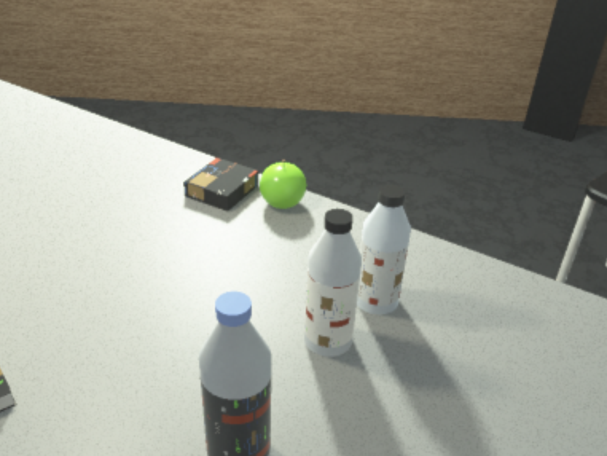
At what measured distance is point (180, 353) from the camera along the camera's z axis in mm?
777

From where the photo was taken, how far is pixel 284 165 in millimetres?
1019

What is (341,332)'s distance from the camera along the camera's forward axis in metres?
0.764

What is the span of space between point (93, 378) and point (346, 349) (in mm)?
295

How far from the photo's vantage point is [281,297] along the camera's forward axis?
34.17 inches

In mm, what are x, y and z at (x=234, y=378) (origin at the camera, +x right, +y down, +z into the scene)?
(-58, 127, 554)

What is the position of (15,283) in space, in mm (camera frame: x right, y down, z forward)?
(-381, 73, 871)

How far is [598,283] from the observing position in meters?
2.276

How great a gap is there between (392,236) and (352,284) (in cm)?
8.8

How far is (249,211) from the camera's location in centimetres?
103.2

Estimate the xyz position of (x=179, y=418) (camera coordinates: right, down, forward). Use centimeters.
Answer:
(-13.3, 20.4, 69.7)

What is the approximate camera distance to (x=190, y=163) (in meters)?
1.146

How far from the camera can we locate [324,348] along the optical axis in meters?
0.776

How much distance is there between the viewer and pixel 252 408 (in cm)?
58.0
